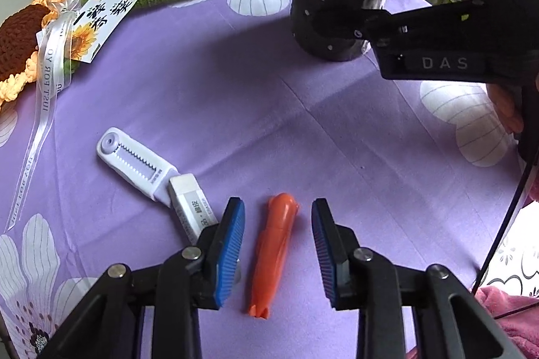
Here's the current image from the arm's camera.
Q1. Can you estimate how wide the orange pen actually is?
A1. 1.6cm

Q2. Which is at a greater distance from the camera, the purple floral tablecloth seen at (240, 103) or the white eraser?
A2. the purple floral tablecloth

